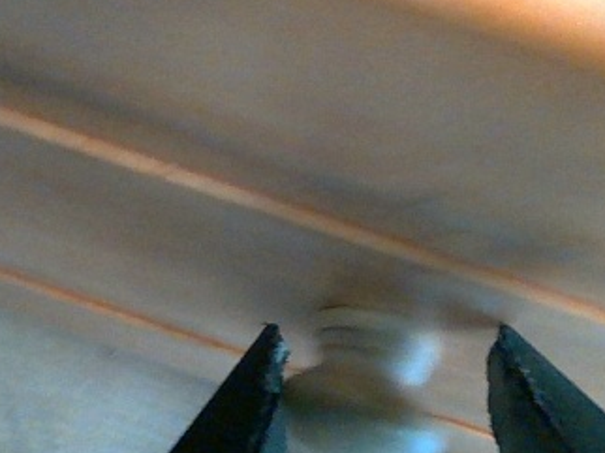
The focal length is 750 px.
Distance from the fingertips to the round knob near (367, 390): 15 mm.
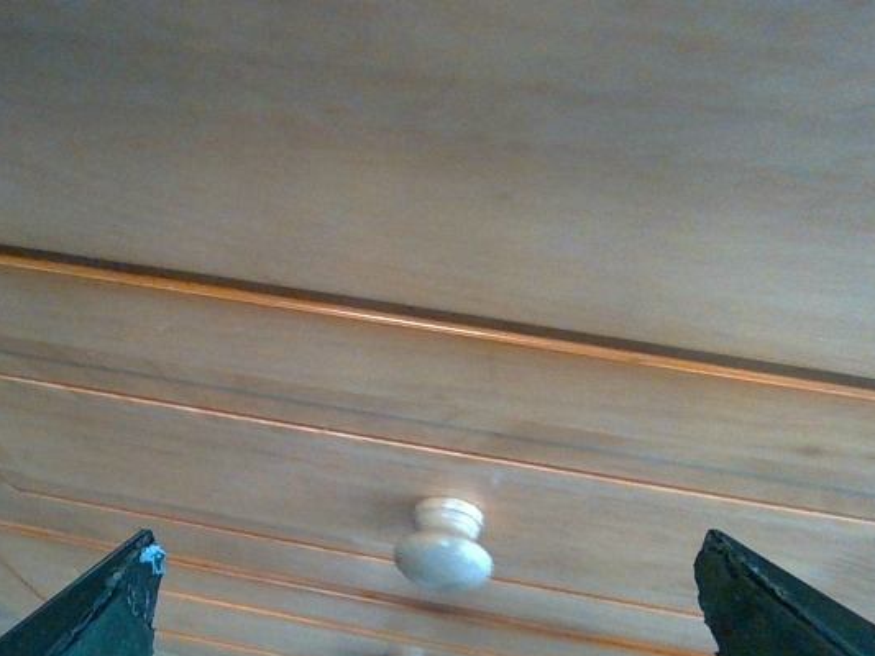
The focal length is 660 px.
Distance from the fingertips to the knob near (445, 550): 62 mm.
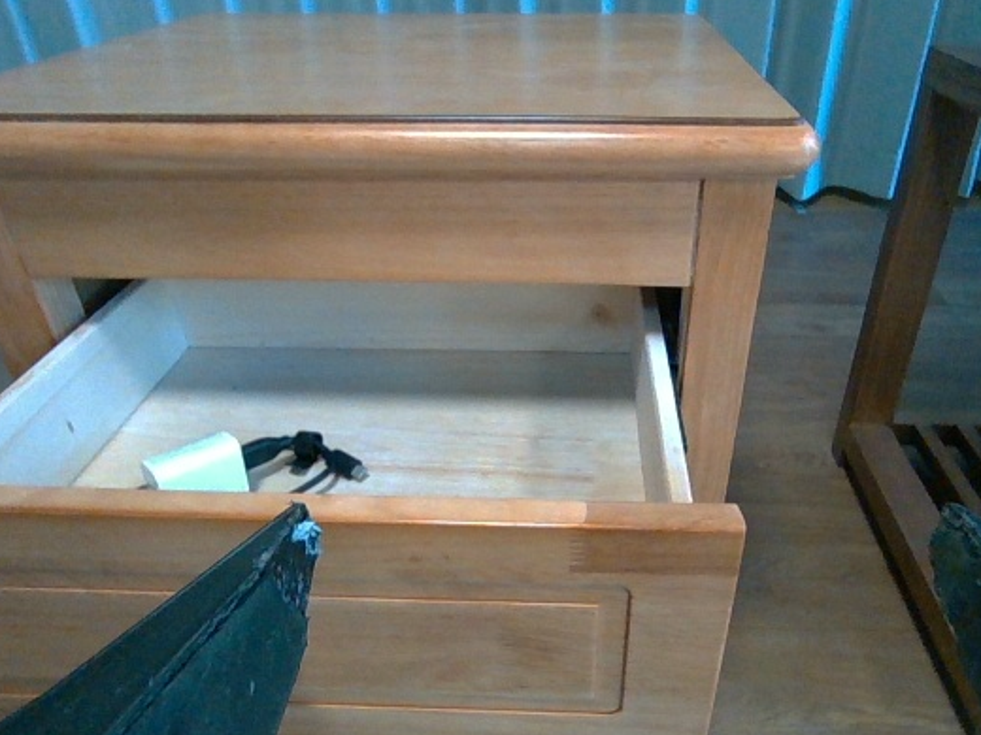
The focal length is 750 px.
Distance from the fingertips to the charger near (208, 462): 353 mm.
